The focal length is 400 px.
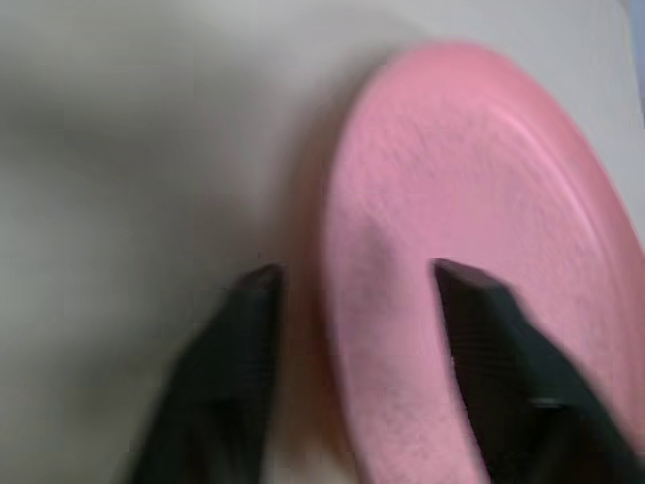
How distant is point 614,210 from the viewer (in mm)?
216

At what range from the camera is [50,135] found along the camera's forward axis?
86mm

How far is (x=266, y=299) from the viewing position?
0.084 m

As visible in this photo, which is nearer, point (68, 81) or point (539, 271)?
point (68, 81)

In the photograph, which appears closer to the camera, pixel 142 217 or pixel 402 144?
pixel 142 217

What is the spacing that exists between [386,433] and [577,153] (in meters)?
0.188

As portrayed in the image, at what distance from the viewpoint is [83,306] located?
0.081 m

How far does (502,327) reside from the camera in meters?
0.072

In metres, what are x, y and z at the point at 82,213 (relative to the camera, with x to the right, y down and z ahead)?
(-0.051, -0.006, 0.085)

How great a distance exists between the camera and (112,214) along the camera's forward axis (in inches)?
3.47

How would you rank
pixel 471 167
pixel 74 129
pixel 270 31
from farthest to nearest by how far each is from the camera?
pixel 471 167
pixel 270 31
pixel 74 129

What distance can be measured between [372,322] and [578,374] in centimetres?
6.0

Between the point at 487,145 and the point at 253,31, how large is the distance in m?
0.115

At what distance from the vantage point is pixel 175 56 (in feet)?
0.350

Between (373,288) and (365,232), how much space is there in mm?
18

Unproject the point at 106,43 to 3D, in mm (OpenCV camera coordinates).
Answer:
(-52, -49, 97)

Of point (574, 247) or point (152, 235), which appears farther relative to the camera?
point (574, 247)

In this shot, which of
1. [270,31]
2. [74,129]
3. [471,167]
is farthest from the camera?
[471,167]

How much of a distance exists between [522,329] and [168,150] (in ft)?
0.289

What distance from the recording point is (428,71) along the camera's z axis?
0.512 ft

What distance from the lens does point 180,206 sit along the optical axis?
0.097 m

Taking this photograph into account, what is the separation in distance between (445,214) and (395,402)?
7.7cm

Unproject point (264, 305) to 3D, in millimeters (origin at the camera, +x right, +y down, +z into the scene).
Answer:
(-11, 13, 83)
